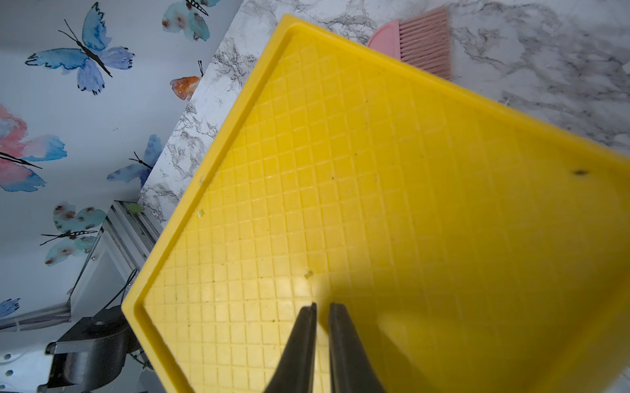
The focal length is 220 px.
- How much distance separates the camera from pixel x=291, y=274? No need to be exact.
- Approx. 11 cm.
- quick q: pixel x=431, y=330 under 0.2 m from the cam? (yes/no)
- Yes.
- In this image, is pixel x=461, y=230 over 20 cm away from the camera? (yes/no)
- No.
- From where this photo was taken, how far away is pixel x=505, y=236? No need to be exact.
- Approx. 8 cm.
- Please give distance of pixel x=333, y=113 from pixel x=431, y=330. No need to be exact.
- Approx. 10 cm.
